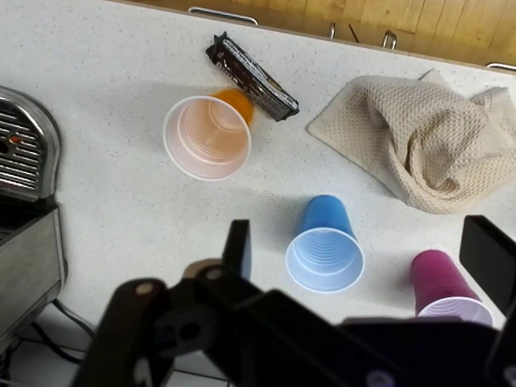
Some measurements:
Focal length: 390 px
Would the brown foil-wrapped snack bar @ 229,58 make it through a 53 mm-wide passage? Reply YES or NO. YES
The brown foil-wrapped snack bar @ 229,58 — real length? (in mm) 121 mm
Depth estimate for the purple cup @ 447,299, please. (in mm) 473 mm
